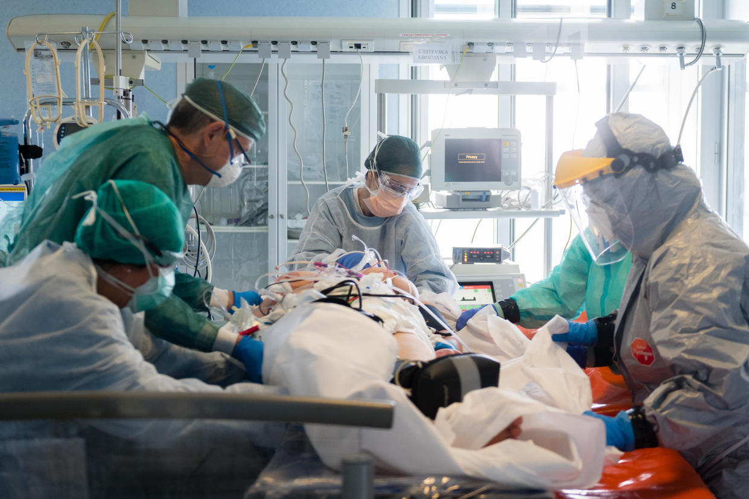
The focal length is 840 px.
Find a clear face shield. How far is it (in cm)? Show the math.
Pixel: (594, 206)
Edges: (571, 151), (618, 261)
Apparent size = √((618 − 571)² + (261 − 151)²) = 120 px
True size ≈ 27.4 cm
Distance = focal length × true size ÷ apparent size = 840 × 27.4 ÷ 120 = 191.8 cm
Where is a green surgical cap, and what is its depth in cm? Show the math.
Pixel: (143, 218)
Edges: (78, 224), (184, 225)
Apparent size = √((184 − 78)² + (225 − 224)²) = 106 px
True size ≈ 19.4 cm
Distance = focal length × true size ÷ apparent size = 840 × 19.4 ÷ 106 = 153.7 cm
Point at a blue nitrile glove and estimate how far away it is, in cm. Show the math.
Pixel: (617, 430)
Edges: (586, 411), (634, 446)
Apparent size = √((634 − 586)² + (446 − 411)²) = 59 px
True size ≈ 11.9 cm
Distance = focal length × true size ÷ apparent size = 840 × 11.9 ÷ 59 = 169.4 cm
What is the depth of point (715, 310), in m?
1.68
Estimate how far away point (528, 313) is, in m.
2.59
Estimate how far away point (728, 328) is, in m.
1.68
